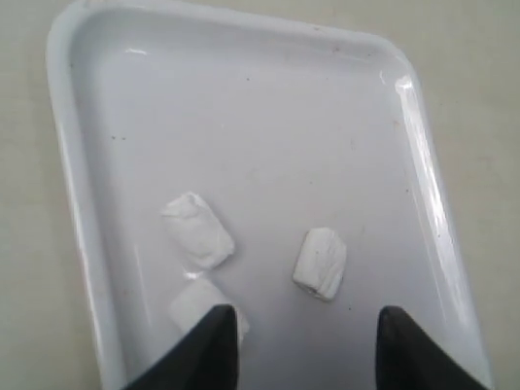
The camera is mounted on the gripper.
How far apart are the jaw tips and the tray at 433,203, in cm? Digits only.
17.0
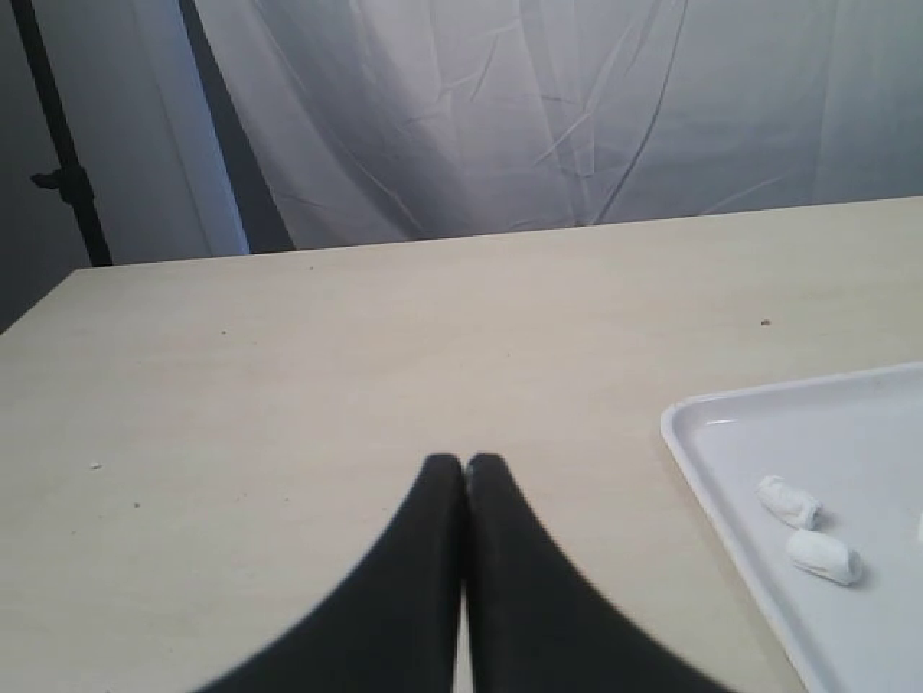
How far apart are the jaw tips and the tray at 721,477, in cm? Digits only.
29.0
